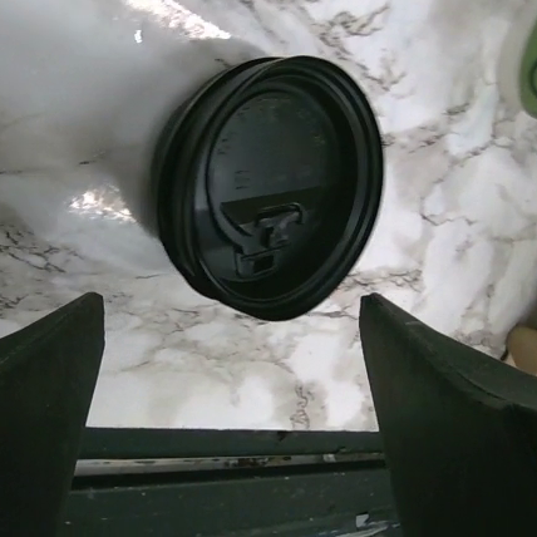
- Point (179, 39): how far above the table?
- 0.000 m.
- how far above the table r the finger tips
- 0.059 m.
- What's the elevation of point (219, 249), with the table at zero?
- 0.031 m.
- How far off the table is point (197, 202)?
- 0.035 m.
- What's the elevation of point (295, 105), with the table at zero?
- 0.021 m.
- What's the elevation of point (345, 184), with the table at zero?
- 0.025 m.
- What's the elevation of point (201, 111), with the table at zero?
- 0.027 m.
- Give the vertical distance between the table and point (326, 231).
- 0.027 m.
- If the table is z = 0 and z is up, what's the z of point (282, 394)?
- 0.000 m.
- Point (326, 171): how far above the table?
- 0.023 m.
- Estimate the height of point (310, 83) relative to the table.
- 0.025 m.
